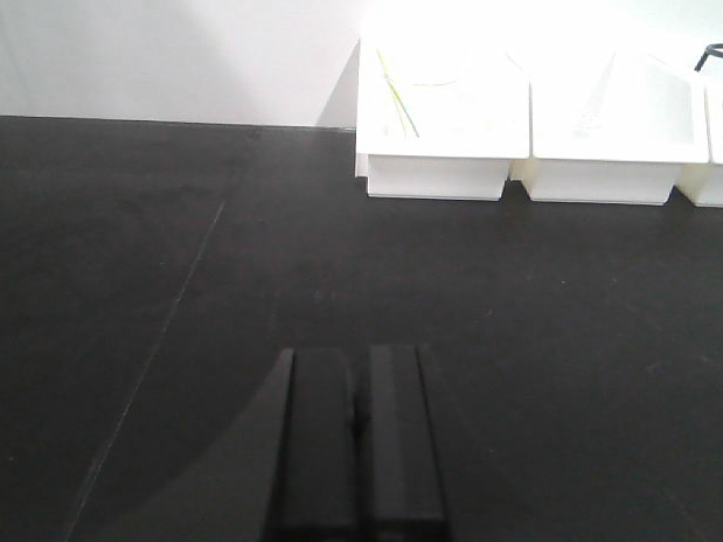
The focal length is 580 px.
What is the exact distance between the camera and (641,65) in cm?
62.1

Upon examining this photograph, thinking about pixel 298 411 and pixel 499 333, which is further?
pixel 499 333

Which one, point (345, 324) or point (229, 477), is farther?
point (345, 324)

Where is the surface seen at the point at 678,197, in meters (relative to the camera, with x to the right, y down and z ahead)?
(0.309, -0.072, 0.572)

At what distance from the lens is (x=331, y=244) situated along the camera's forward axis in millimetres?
480

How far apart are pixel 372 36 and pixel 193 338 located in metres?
0.451

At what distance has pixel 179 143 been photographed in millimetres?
662

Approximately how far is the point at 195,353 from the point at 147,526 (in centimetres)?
31.1

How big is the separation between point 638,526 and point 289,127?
22.85 inches

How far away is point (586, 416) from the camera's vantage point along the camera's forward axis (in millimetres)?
332

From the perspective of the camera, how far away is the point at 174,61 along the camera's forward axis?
0.689 meters

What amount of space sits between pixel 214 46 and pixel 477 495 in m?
0.700

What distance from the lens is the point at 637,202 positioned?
0.559 meters

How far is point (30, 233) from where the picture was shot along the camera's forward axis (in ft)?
1.582

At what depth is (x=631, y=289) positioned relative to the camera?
43.9 centimetres

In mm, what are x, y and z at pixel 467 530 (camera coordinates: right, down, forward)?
(12, 29, 67)

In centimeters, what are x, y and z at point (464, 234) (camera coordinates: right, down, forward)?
(8.9, -3.2, 50.1)

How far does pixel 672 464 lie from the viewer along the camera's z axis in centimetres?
30.7

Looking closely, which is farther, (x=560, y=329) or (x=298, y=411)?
(x=560, y=329)

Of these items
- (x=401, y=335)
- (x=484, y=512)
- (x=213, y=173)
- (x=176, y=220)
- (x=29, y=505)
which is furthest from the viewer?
(x=213, y=173)

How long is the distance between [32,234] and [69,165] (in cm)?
14.8

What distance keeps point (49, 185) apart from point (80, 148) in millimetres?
94

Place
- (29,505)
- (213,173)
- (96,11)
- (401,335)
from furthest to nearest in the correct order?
(96,11), (213,173), (401,335), (29,505)
